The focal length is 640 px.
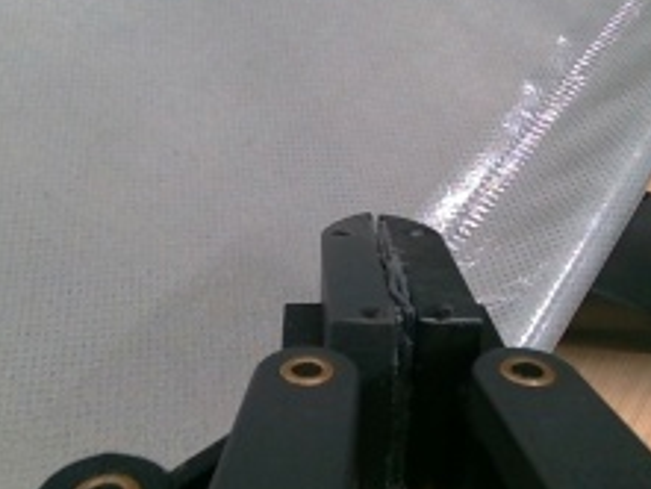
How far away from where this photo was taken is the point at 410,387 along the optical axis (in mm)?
83

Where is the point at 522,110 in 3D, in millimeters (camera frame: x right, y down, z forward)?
(48, -33, 157)

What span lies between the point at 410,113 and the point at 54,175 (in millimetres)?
83

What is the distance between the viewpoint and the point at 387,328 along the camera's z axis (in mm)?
79

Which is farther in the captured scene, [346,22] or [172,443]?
[346,22]

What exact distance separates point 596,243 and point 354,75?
0.232 ft

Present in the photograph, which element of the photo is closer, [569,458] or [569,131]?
[569,458]

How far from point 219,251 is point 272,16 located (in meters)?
0.065

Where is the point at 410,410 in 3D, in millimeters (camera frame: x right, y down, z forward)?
(11, 22, 83)

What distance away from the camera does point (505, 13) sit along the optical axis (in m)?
0.169

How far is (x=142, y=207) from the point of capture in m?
0.133

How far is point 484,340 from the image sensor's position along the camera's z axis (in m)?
0.081

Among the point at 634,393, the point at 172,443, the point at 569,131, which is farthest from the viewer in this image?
the point at 634,393

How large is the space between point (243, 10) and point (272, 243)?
0.207 ft

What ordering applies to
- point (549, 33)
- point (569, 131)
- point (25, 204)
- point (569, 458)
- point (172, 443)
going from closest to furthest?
point (569, 458), point (172, 443), point (25, 204), point (569, 131), point (549, 33)

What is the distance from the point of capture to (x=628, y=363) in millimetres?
333

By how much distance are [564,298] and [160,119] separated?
9.2 centimetres

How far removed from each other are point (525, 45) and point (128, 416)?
13.1 cm

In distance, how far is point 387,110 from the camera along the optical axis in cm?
15.5

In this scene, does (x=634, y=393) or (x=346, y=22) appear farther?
(x=634, y=393)

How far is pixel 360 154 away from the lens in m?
0.147

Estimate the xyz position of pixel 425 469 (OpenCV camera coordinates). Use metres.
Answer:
(0.013, 0.030, 0.084)

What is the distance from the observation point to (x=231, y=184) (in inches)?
5.44
